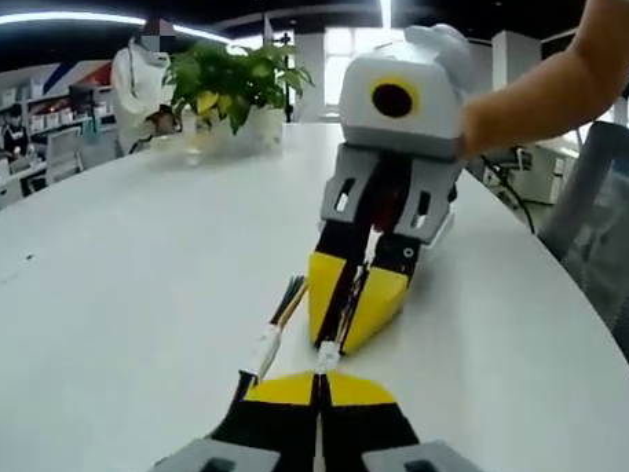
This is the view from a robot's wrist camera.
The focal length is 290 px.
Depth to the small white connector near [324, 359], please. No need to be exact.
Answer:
About 138 mm.
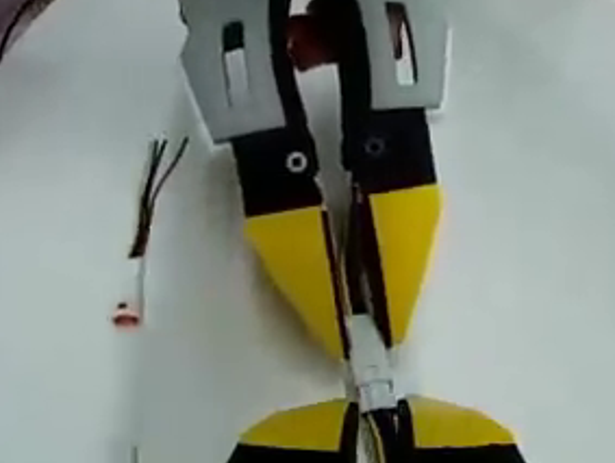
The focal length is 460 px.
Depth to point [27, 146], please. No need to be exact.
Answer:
About 217 mm.
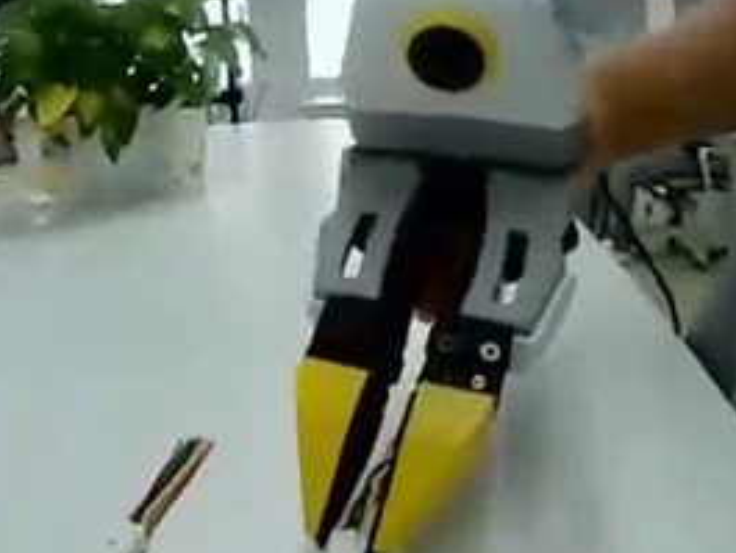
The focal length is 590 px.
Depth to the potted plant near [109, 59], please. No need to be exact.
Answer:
About 625 mm.
